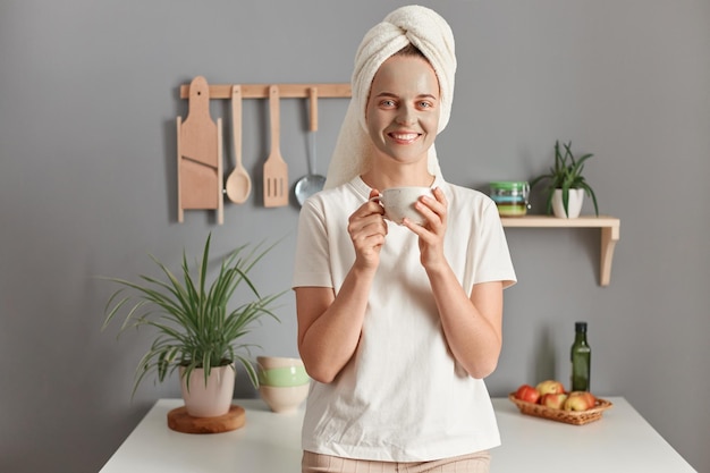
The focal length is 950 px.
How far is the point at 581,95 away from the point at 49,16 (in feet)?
4.57

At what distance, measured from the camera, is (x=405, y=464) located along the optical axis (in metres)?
1.49

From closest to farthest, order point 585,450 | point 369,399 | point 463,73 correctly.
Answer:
point 369,399
point 585,450
point 463,73

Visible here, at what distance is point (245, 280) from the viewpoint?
244cm

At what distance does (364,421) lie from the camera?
4.85 ft

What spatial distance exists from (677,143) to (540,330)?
1.98 ft

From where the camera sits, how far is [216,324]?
7.48 ft

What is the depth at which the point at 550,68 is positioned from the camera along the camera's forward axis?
2.47 m

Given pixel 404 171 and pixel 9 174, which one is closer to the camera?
pixel 404 171

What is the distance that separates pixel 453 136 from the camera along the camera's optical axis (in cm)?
249

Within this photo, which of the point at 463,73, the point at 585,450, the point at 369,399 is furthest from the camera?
the point at 463,73

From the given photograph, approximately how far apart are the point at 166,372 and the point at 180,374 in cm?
5

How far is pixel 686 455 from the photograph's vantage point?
2.52 meters

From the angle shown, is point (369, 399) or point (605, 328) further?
point (605, 328)

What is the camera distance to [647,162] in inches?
98.0

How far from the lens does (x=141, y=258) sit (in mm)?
2504

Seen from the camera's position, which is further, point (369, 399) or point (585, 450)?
point (585, 450)

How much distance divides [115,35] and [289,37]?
1.48 feet

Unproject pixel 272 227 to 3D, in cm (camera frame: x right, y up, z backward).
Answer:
(-22, 2, -250)

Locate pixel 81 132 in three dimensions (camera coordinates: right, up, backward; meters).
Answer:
(-0.71, 0.27, -2.48)

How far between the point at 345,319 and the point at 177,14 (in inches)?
51.5

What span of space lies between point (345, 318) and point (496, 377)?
1.18m

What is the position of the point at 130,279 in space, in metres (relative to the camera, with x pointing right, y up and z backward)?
(-0.59, -0.11, -2.51)
